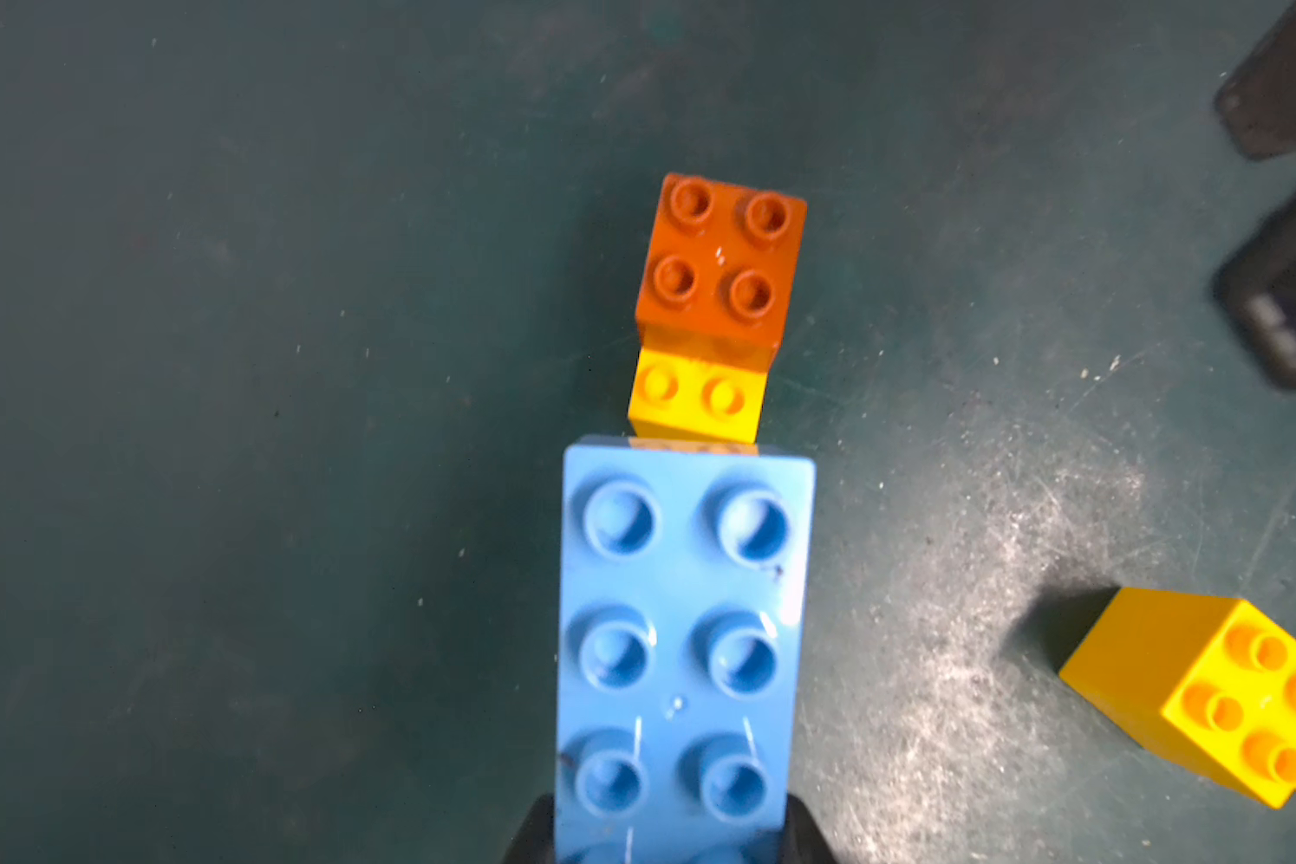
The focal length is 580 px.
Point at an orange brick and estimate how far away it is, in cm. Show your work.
Pixel: (726, 240)
Endpoints: (649, 256), (792, 287)
Apparent size = √((792 − 649)² + (287 − 256)²) = 146 px
Real size ≈ 3.0 cm
Distance = focal length × real size ÷ apparent size = 580 × 3.0 ÷ 146 = 11.9 cm
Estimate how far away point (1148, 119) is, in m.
0.175
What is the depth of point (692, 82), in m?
0.181
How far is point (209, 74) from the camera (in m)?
0.188
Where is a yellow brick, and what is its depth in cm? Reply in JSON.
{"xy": [1195, 673], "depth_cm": 12.9}
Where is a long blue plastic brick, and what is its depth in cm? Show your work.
Pixel: (686, 522)
Endpoints: (558, 684), (794, 696)
Apparent size = √((794 − 558)² + (696 − 684)²) = 236 px
Real size ≈ 3.2 cm
Distance = focal length × real size ÷ apparent size = 580 × 3.2 ÷ 236 = 7.9 cm
